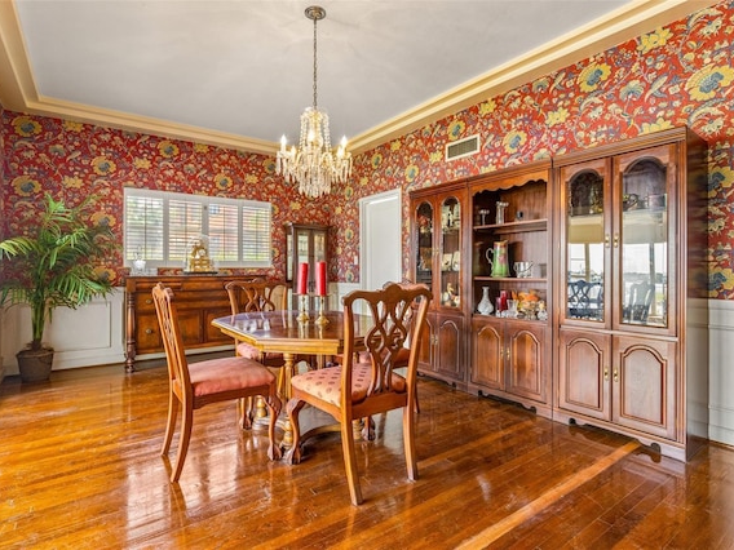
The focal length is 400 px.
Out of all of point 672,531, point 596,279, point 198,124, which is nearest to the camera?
point 672,531

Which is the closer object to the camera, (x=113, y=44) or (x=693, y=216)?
(x=693, y=216)

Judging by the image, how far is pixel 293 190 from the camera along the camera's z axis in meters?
6.01

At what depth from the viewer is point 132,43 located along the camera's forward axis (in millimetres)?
3075

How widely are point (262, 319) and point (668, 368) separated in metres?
2.60

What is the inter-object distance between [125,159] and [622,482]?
5561 millimetres

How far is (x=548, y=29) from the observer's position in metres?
3.01

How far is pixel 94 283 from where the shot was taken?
4.06 meters

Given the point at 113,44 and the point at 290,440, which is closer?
the point at 290,440

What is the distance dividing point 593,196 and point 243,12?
2.79 m

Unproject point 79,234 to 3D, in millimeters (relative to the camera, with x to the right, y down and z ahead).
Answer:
(-2946, -417, 4013)

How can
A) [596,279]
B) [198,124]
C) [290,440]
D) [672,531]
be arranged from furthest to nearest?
[198,124], [596,279], [290,440], [672,531]

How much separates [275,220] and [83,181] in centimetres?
237

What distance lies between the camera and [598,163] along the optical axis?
2.82 metres

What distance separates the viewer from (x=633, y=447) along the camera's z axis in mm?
2593

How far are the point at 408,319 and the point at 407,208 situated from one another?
7.62 ft

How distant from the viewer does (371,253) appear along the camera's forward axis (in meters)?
5.60

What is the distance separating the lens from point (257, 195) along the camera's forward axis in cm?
570

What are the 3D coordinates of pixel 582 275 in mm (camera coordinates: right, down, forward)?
(1561, 5, 2976)

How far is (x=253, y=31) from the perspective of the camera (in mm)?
2950

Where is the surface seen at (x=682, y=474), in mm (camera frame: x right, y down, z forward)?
(1722, 1091, 2252)

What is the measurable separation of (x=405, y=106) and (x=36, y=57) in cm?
334

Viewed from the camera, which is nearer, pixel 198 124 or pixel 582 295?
pixel 582 295
